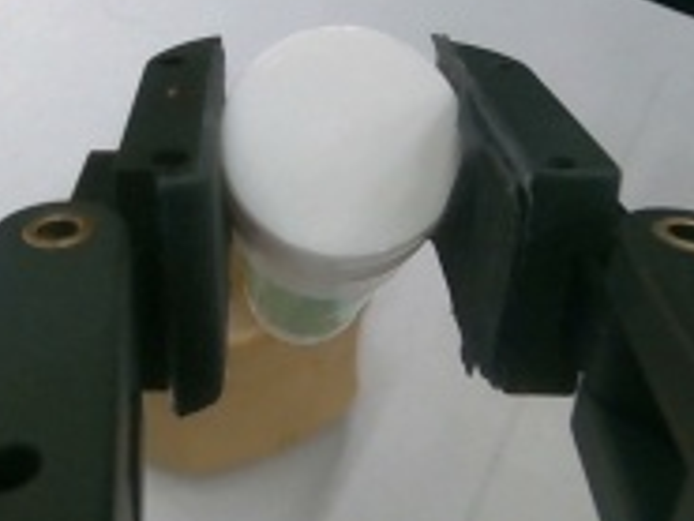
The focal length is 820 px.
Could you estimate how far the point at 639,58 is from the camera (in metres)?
0.42

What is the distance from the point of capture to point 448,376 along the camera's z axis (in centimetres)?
28.4

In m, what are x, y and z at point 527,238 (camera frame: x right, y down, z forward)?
(0.016, -0.002, 0.076)

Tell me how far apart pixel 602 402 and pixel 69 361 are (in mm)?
48

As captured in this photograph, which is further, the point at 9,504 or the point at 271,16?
the point at 271,16

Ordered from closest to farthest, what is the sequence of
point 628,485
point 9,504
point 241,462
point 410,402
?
point 9,504, point 628,485, point 241,462, point 410,402

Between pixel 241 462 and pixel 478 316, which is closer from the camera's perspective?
pixel 478 316

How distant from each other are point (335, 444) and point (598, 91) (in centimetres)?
23.0

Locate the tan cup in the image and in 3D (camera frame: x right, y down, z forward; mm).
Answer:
(256, 395), at (-23, 34, 210)

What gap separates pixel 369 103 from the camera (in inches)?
3.58

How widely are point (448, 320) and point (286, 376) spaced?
0.337ft

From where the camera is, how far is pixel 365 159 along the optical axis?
0.292 ft

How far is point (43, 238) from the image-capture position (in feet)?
0.22

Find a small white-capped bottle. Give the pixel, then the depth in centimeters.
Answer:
(339, 159), 8.8 centimeters

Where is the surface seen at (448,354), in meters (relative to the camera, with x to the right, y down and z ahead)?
(0.034, 0.032, 0.290)

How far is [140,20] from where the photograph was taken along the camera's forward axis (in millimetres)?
370

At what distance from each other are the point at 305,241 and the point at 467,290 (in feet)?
0.06

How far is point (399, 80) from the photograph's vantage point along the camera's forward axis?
9.3 centimetres

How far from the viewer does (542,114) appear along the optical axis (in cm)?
8.5
